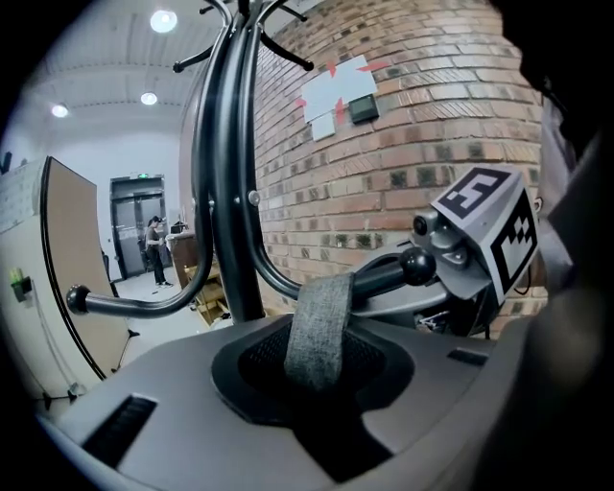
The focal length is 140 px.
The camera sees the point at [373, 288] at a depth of 7.3 cm.
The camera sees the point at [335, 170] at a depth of 45.1 cm.
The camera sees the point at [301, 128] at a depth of 48.8 cm.
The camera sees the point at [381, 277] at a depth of 7.0 cm.
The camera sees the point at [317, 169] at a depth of 49.3 cm.
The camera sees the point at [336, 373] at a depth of 6.7 cm.
